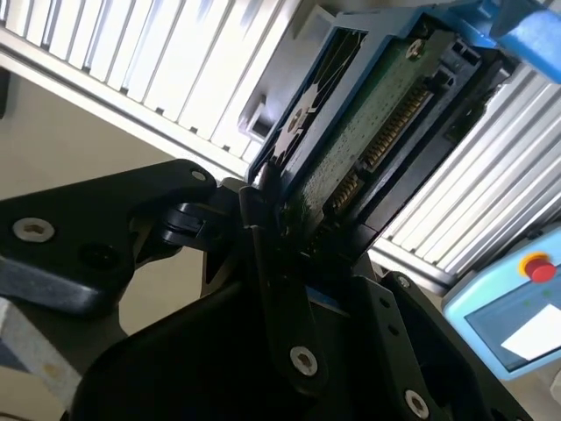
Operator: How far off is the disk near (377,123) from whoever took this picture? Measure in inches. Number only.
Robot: 3.9
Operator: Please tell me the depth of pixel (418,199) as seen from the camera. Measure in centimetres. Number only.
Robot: 42.1
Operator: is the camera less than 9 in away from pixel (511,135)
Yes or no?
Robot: no
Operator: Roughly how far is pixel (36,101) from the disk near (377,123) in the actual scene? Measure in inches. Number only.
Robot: 56.7
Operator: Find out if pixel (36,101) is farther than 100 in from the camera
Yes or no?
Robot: no
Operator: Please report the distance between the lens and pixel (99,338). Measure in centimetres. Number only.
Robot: 6.3
